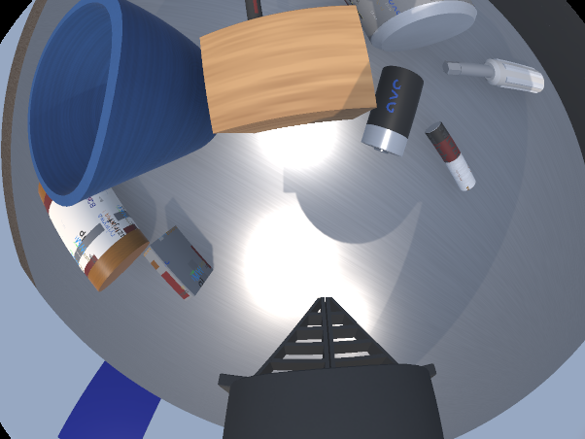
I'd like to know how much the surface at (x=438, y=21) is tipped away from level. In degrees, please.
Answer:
90
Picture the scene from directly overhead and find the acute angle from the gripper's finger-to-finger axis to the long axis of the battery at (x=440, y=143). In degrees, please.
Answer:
46
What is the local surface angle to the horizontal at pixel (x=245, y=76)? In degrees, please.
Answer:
0
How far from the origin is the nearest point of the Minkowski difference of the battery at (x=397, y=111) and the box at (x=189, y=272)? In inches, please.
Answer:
6
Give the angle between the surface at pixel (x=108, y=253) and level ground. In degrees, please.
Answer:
53
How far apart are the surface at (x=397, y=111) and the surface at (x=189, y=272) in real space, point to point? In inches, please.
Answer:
7
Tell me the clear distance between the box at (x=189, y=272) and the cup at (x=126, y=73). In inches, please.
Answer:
2
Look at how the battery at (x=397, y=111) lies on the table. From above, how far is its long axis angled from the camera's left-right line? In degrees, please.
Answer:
76
